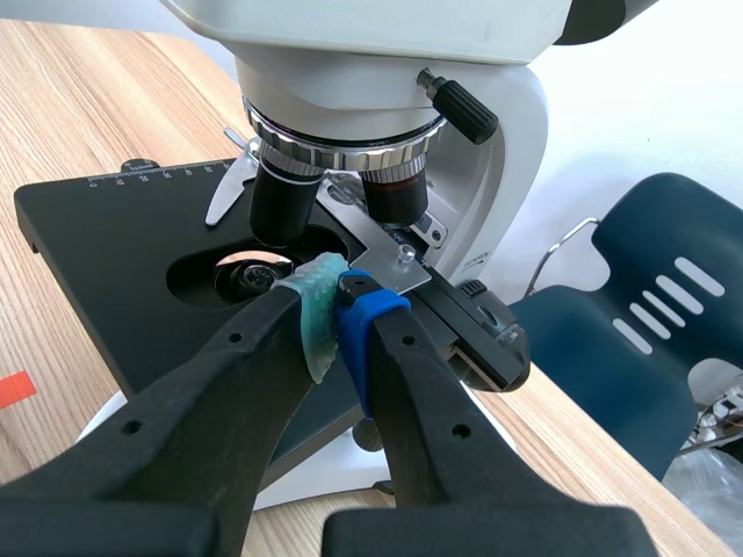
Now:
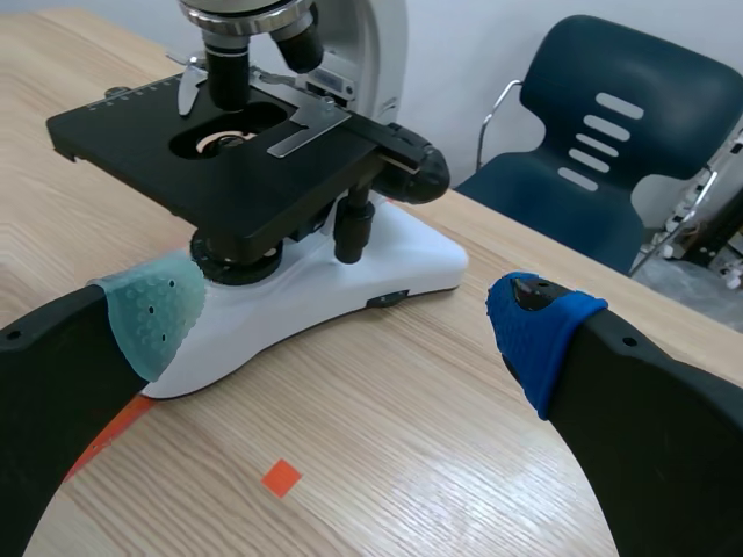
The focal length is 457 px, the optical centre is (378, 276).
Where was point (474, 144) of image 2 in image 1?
[532, 268]
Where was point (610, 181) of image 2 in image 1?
[668, 349]
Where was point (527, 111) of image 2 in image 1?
[596, 252]
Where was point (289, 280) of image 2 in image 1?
hidden
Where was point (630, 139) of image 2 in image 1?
[702, 314]
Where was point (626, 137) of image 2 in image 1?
[698, 310]
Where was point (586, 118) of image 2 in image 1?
[659, 278]
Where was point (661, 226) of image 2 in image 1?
[707, 405]
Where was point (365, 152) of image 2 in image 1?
[439, 342]
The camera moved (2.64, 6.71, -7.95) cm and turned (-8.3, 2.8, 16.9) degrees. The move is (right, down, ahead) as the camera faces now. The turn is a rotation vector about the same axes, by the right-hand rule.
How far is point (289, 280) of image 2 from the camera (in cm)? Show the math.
Match in image 1: hidden, so can't triangulate
Estimated depth ≈ 33.4 cm
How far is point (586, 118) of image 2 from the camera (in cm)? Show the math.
Match in image 1: (659, 278)
Lens distortion: small
Corrected for the turn = (659, 278) rotated by (8.3, -2.8, -16.9) degrees = (614, 135)
Disparity in x = 614 - 586 = 28 px
Pixels from centre = 614 - 378 = 236 px
Depth = (focal length * move right - pixels from centre * move ahead) / disparity = (457 * 2.64 - 236 * (-7.95)) / 28 = (1206.48 - (-1876.2)) / 28 = 3082.68 / 28 = 110.1 cm
